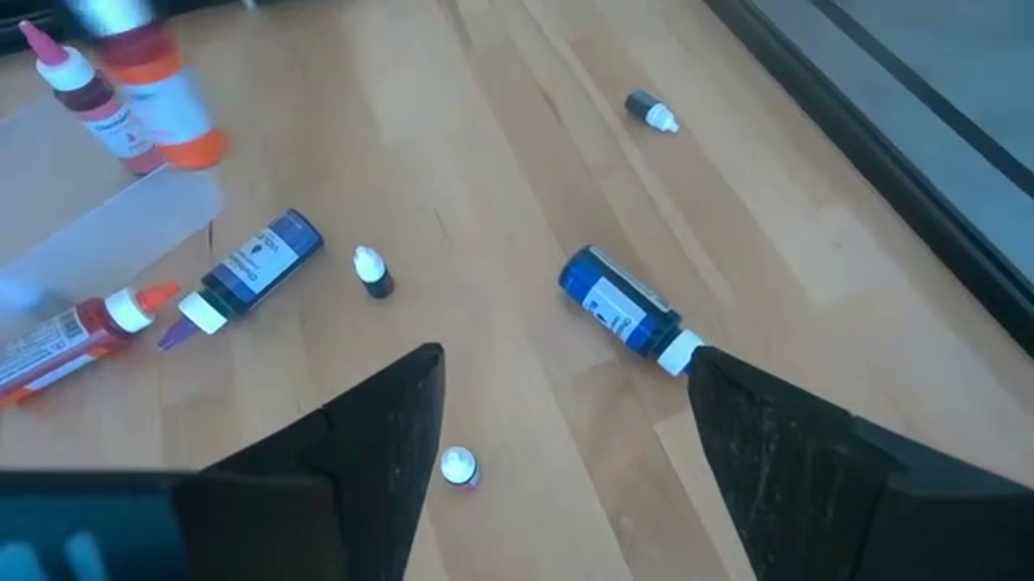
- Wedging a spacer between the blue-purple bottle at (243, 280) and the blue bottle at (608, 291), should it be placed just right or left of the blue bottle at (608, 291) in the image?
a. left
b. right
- a
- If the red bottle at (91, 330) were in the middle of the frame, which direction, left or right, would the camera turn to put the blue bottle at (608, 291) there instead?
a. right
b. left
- a
